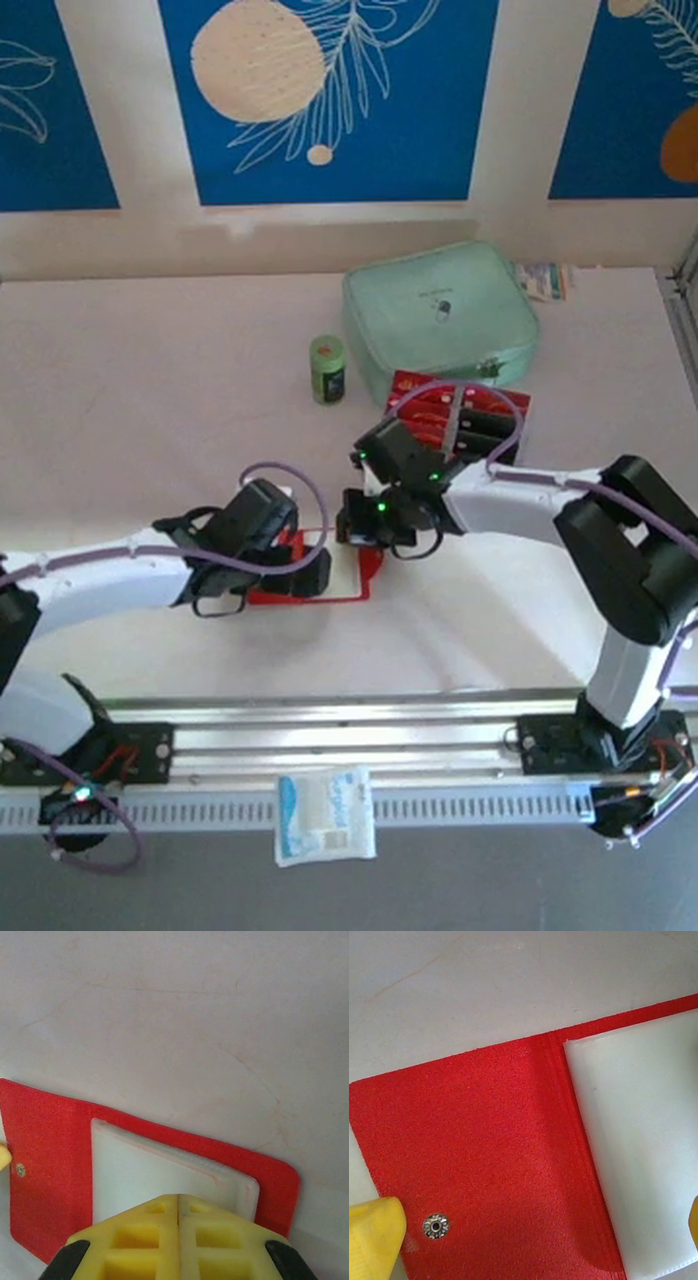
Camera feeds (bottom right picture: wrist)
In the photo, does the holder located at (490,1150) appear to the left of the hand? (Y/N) Y
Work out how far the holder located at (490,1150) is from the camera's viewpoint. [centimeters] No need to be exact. 10cm
